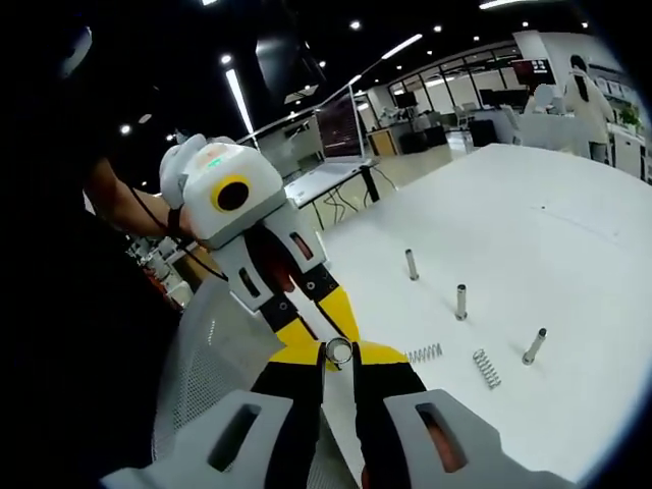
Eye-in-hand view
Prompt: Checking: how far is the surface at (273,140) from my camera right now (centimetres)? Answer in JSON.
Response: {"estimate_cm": 560.6}

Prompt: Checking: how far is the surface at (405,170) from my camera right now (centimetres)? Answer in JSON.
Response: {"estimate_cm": 358.3}

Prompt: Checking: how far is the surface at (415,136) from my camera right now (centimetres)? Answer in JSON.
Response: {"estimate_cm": 436.9}

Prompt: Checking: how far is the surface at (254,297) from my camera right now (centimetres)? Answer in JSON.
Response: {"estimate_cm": 14.4}

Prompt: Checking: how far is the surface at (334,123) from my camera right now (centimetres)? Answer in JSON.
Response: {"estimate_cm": 64.2}

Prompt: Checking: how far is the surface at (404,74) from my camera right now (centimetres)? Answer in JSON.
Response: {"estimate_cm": 445.2}

